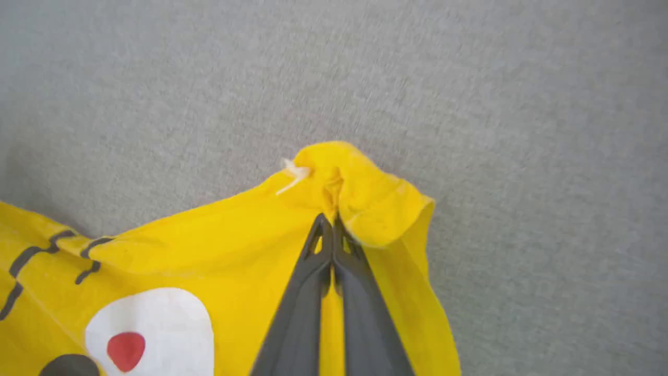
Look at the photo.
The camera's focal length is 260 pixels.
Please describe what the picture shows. The picture shows a dark two-fingered gripper pinching the edge of a yellow fabric item, printed with black, white and red shapes, against a plain grey textured surface.
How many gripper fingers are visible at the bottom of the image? Two gripper fingers are visible.
Which of these is closer to the viewer: the garment at [235, 245] or the point at [271, 49]? The garment at [235, 245]
Work out which of the point at [110, 30] and the point at [161, 254] is closer to the camera. The point at [161, 254]
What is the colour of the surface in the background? The surface in the background is grey.
From the garment at [235, 245], how far is the point at [161, 254]? 1.9 inches
How far off is the point at [247, 101] from whoever took this picture? 6.4 inches
